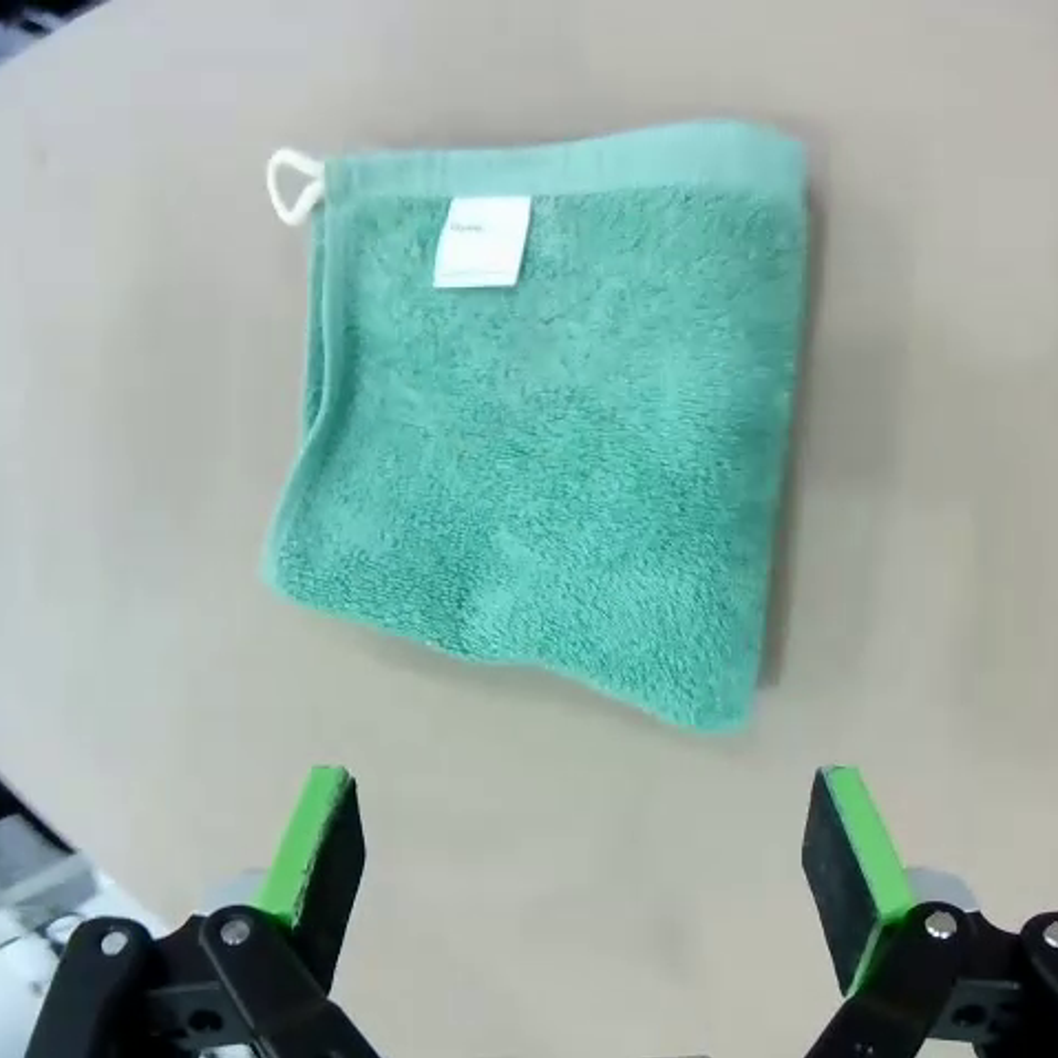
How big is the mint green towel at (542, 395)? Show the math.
True size ≈ 16.7 cm
Edge pixels: (506, 664), (577, 143)
Apparent size = √((577 - 506)² + (664 - 143)²) = 526 px
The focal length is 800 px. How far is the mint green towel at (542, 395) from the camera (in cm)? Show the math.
Depth = focal length · true size / apparent size = 800 · 16.7 / 526 = 25.4 cm
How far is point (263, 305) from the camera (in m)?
0.313
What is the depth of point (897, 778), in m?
0.228
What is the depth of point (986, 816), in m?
0.217
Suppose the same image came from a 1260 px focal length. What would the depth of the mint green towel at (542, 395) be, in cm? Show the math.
Depth = focal length · true size / apparent size = 1260 · 16.7 / 526 = 40.0 cm
